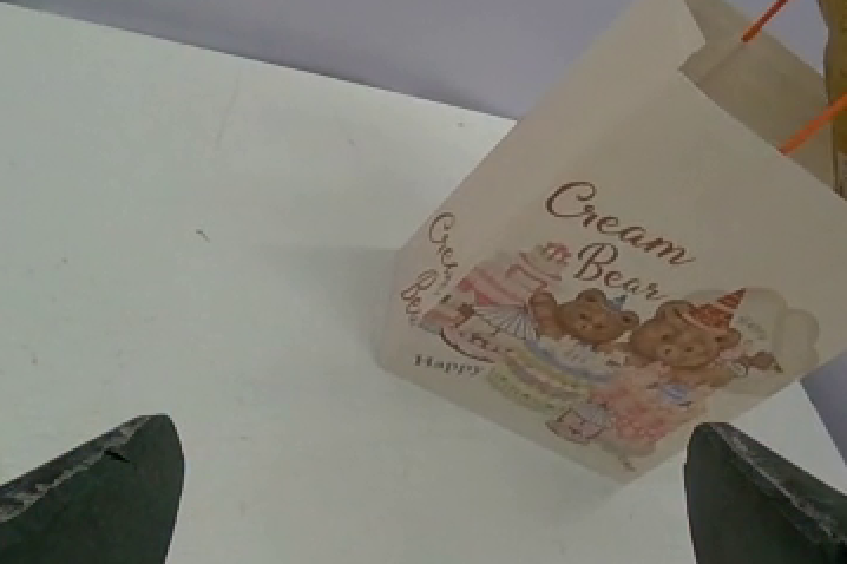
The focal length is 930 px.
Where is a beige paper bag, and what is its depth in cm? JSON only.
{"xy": [638, 270], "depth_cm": 50.9}
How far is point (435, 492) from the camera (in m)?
0.56
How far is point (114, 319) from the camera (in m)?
0.50
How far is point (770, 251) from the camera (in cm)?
48.8
